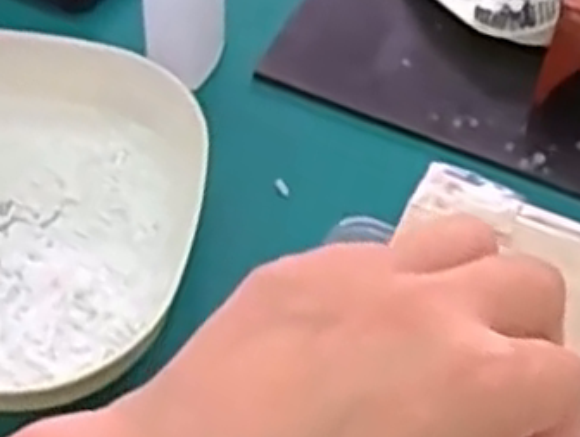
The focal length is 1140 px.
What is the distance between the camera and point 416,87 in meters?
0.435

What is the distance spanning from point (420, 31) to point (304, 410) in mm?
252

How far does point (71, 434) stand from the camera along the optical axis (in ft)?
0.779

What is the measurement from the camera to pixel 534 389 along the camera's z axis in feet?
0.826

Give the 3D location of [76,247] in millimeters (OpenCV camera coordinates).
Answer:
(-71, 10, 380)

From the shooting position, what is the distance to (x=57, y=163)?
15.87 inches

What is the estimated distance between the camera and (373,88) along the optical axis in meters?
0.436

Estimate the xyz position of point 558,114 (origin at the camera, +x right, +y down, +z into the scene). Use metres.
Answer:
(0.101, -0.039, 0.430)

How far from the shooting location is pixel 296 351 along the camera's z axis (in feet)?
0.793

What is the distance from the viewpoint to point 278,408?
23.3 centimetres

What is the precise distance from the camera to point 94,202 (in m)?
0.393

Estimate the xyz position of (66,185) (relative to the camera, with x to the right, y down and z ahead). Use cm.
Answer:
(-7.7, -1.1, 39.7)

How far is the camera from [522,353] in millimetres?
248
